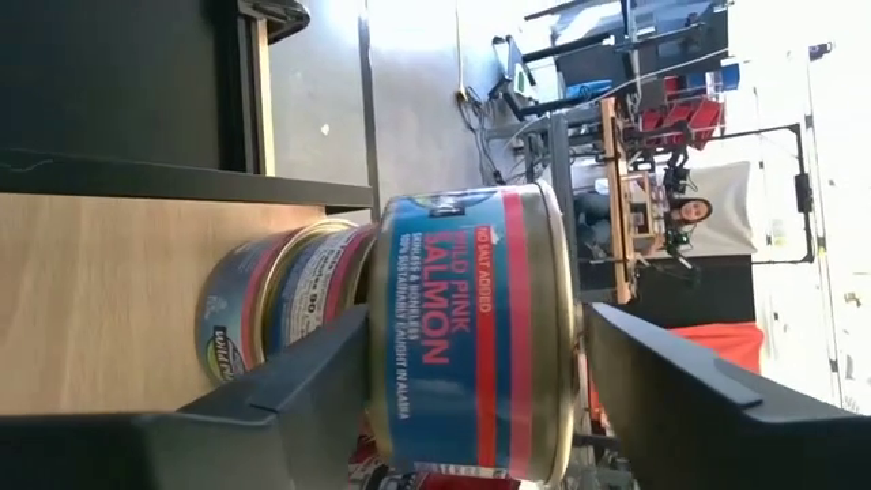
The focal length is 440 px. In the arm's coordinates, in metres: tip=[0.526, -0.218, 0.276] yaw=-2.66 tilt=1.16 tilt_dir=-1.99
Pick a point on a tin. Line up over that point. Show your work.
Tin: at (472, 366)
Going straight down, the gripper lands at: (484, 321)
Offset right in the image ~ -0.009 m
Offset up in the image ~ -0.011 m
Image right, in the arm's axes = (cos(yaw), sin(yaw)) = (cos(-2.66), sin(-2.66)) = (-0.886, -0.463)
Image up, in the arm's axes = (-sin(yaw), cos(yaw)) = (0.463, -0.886)
Move = offset right * image right + offset up * image up = -0.009 * (-0.886, -0.463) + (-0.011) * (0.463, -0.886) = (0.003, 0.014) m
Goal = tip + move = (0.526, -0.218) + (0.003, 0.014) = (0.529, -0.204) m
Distance to move = sqrt(0.003**2 + 0.014**2) = 0.014 m
Already lined up (within 0.02 m)? 0.014 < 0.02, so yes
